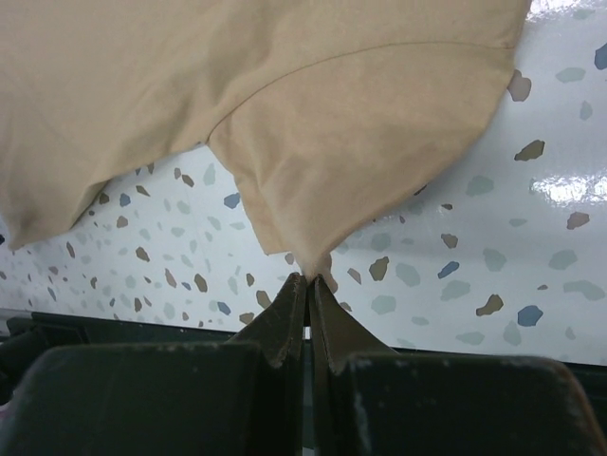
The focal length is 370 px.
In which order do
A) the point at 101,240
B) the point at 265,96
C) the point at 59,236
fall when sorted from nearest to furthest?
1. the point at 265,96
2. the point at 101,240
3. the point at 59,236

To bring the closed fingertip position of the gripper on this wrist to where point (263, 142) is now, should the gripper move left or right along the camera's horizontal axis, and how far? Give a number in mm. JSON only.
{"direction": "left", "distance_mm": 32}

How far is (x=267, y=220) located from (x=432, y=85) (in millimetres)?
143

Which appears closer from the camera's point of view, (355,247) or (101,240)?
(355,247)

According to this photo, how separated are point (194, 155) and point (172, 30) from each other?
0.092 meters

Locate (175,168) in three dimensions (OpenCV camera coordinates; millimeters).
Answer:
(-116, -56, 318)

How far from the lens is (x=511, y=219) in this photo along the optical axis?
8.38 inches

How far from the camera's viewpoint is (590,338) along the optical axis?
21.4 centimetres

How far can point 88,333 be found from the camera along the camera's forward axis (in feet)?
1.576

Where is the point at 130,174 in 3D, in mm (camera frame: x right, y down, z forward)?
(-169, -56, 347)

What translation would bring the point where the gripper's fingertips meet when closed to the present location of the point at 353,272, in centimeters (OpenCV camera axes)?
(3.2, 1.0, 12.3)

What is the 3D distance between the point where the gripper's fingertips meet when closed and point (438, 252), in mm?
122

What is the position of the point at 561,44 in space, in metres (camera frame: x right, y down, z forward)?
(0.120, -0.091, 0.178)

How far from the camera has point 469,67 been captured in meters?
0.197

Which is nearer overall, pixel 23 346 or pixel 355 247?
pixel 355 247

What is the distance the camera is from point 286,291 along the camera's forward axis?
117mm

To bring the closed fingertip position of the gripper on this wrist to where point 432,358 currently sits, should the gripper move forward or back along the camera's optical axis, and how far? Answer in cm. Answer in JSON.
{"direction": "back", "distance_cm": 11.6}

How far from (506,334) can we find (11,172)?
0.538 metres

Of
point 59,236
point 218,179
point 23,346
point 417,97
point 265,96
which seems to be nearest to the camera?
point 417,97

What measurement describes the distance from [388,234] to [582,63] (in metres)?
0.135

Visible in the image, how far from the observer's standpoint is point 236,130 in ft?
0.890

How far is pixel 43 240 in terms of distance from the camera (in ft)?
1.514

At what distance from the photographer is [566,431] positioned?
29 mm

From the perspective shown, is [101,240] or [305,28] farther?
[101,240]

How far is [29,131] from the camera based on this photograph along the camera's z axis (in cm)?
39.5

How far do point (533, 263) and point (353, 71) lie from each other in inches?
6.13

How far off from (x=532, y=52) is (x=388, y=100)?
0.076 metres
